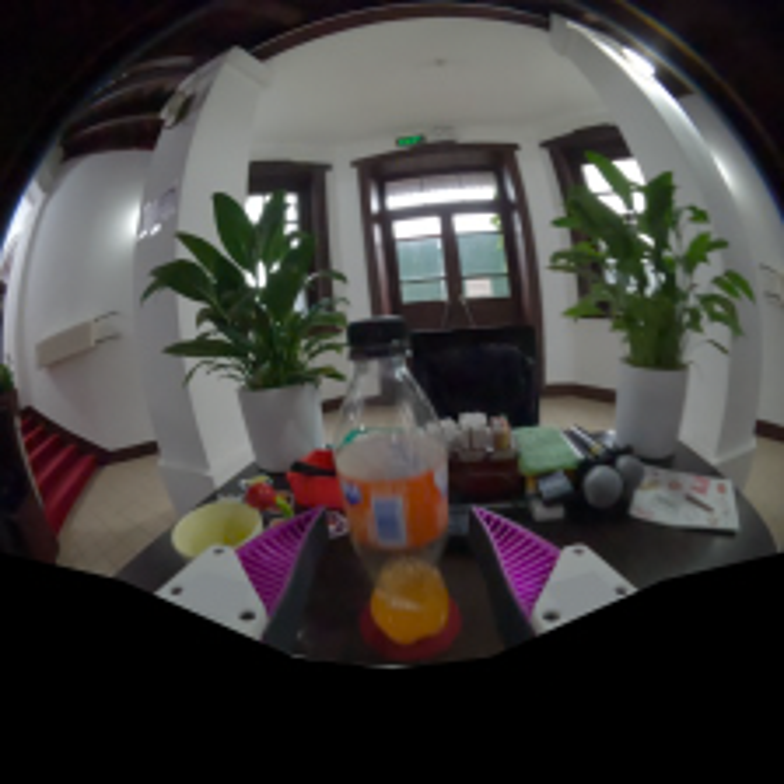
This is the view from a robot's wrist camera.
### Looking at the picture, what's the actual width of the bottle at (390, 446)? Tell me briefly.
Around 5.1 cm, I'd say.

